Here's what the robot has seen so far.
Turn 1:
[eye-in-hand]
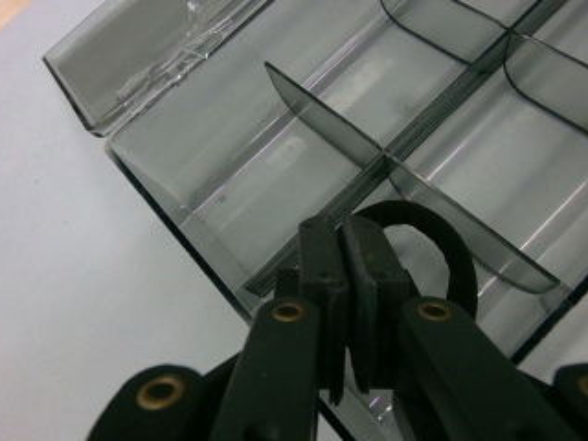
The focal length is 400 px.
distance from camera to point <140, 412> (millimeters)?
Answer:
I'd say 52mm.
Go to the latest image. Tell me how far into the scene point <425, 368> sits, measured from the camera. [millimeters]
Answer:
Estimated at 58mm.
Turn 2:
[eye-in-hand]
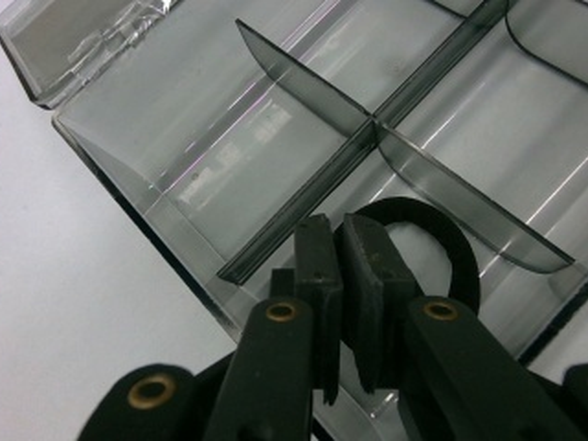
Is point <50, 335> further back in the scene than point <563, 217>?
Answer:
yes
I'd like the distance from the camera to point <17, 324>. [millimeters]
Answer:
Depth: 145mm.
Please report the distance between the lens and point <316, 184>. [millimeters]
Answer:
Estimated at 122mm.
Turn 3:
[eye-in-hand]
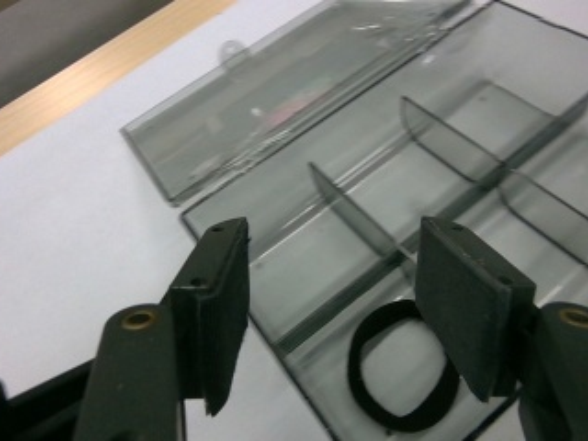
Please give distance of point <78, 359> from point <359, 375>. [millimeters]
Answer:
Best guess: 130mm.
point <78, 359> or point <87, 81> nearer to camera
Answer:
Point <78, 359> is closest.
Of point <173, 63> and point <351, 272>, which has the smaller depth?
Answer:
Point <351, 272> sits closer.
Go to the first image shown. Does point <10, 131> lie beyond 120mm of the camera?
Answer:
yes
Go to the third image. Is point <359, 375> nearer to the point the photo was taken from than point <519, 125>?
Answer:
yes
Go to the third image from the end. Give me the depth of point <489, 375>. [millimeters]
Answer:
Around 52mm.
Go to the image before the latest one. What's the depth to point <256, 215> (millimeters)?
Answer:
Its depth is about 133mm.
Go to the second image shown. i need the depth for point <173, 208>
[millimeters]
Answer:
That's 141mm.
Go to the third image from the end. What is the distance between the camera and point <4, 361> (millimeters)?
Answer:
Depth: 159mm.
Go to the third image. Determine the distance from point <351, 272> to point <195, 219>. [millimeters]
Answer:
Best guess: 72mm.
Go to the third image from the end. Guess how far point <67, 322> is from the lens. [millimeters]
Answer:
I'd estimate 158mm.
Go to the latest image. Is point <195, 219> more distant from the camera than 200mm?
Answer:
no
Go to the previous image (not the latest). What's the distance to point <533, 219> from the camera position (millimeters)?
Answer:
I'd say 113mm.
